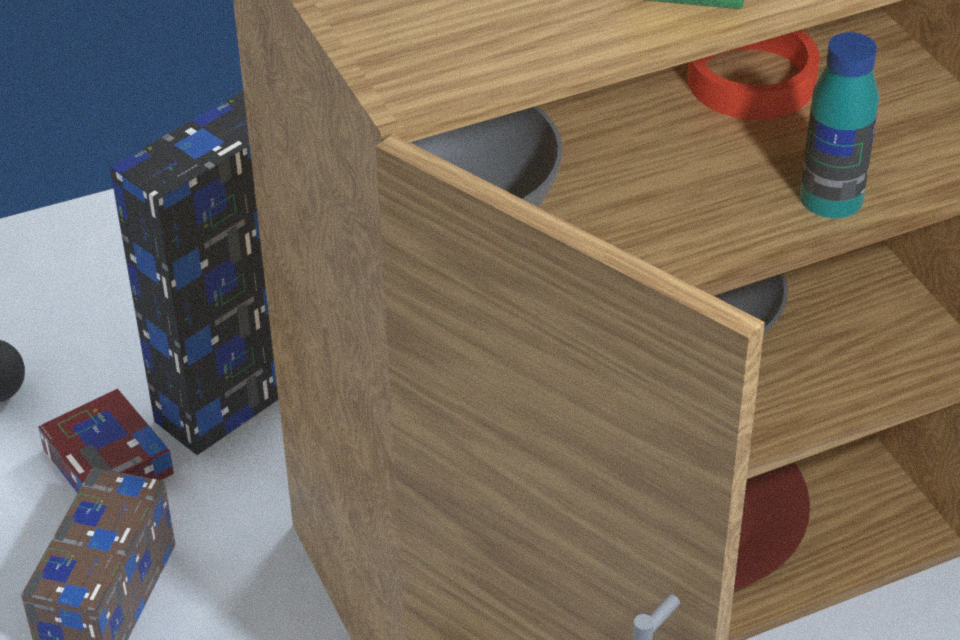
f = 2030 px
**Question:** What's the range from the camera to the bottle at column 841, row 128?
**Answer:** 1.28 meters or so.

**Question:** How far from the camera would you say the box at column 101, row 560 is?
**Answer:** Looks like 1.54 meters.

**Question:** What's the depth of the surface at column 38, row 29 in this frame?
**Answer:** The surface at column 38, row 29 sits about 3.79 meters away.

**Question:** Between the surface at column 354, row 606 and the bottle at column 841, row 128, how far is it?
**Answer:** I'd say 0.53 meters.

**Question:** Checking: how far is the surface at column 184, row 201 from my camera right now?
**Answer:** Around 1.56 meters.

